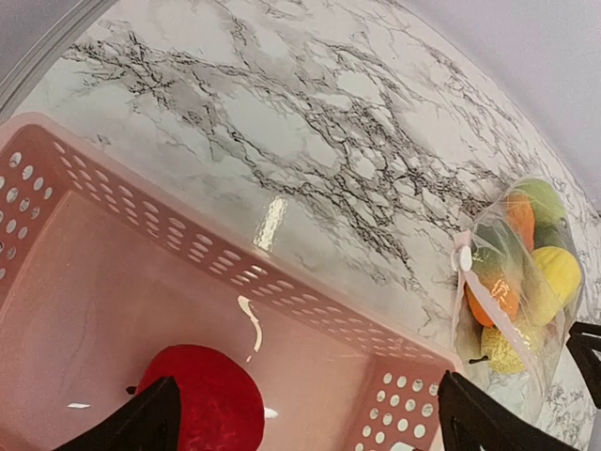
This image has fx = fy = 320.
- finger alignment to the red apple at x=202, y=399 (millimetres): left 49 and down 36
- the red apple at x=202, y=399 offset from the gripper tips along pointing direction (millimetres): 22
